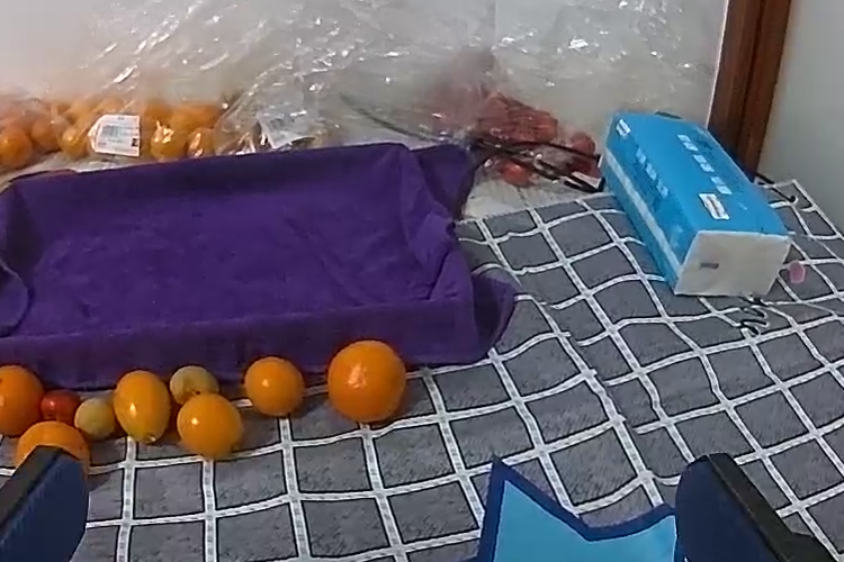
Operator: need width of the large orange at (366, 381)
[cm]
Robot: roughly 4.0 centimeters
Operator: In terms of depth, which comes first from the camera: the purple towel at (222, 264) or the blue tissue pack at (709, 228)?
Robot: the blue tissue pack
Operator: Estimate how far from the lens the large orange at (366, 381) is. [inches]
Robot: roughly 13.7 inches
